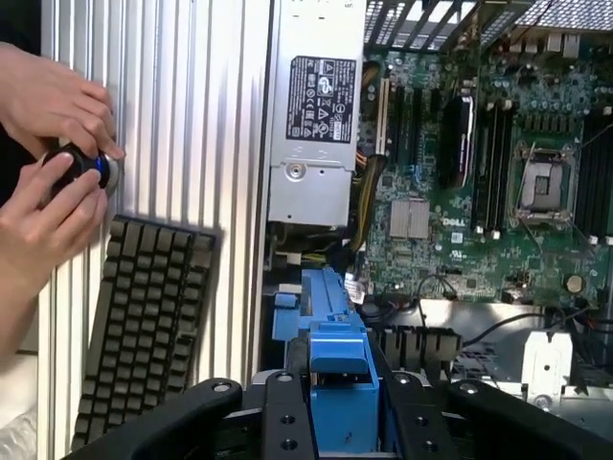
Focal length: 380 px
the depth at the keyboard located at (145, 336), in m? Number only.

0.438

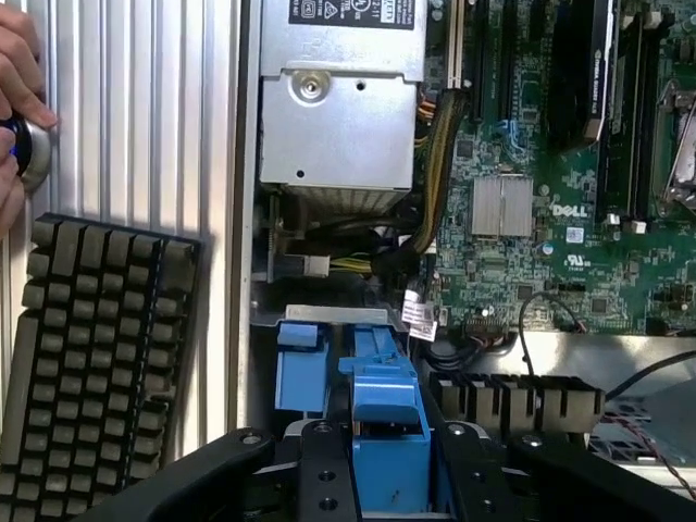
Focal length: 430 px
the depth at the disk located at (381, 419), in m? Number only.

0.116

